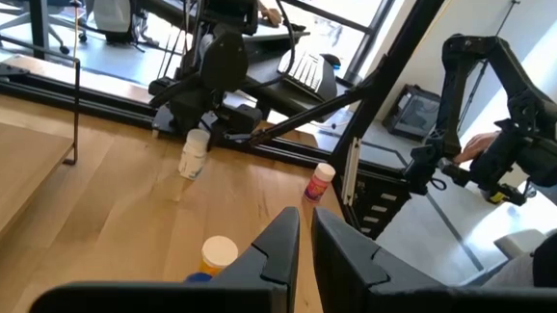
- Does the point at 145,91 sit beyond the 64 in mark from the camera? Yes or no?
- No
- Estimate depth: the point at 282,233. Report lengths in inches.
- It's about 3.1 in away.
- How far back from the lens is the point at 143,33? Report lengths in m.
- About 2.920 m from the camera.
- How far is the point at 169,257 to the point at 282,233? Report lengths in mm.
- It comes to 413 mm.
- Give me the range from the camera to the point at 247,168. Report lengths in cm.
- Roughly 69.5 cm from the viewpoint.
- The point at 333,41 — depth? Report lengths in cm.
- Roughly 284.3 cm.
